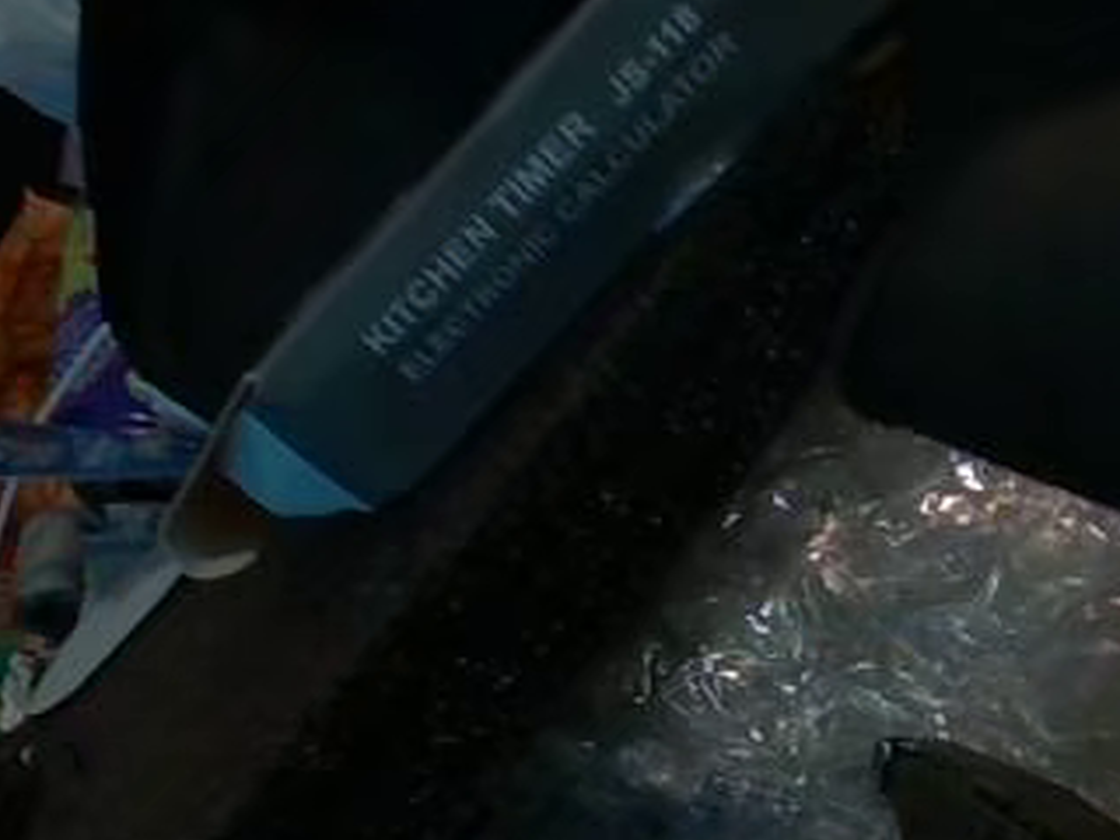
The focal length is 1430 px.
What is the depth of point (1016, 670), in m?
0.135
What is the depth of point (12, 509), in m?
0.505
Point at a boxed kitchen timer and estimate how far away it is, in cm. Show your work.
Pixel: (582, 180)
Opposite edges: (481, 121), (631, 252)
Size in the image = sqrt((631 - 481)^2 + (252 - 121)^2) = 199 px
Actual size ≈ 2.1 cm
Depth = focal length * actual size / size in the image = 1430 * 2.1 / 199 = 15.1 cm
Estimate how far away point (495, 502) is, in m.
0.142
